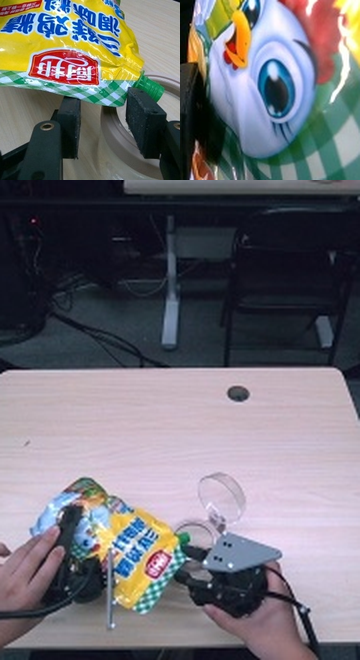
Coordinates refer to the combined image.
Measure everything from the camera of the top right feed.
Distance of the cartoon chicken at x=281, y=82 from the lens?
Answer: Roughly 6.8 centimeters.
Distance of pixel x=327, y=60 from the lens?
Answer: Roughly 5.9 centimeters.
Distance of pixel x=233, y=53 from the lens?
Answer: Roughly 8.4 centimeters.
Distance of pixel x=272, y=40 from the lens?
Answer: Roughly 6.9 centimeters.
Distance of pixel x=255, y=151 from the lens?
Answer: Roughly 7.8 centimeters.
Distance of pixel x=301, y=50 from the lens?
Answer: Roughly 6.3 centimeters.
